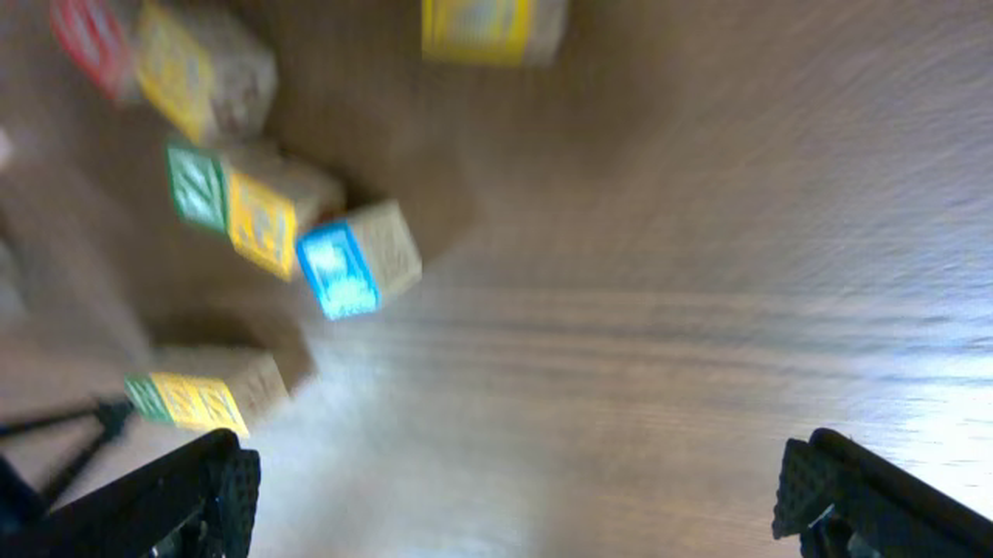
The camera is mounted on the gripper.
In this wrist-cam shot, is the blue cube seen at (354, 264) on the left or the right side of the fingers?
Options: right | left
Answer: left
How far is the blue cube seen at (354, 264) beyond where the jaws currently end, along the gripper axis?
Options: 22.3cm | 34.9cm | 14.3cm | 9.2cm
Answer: 9.2cm
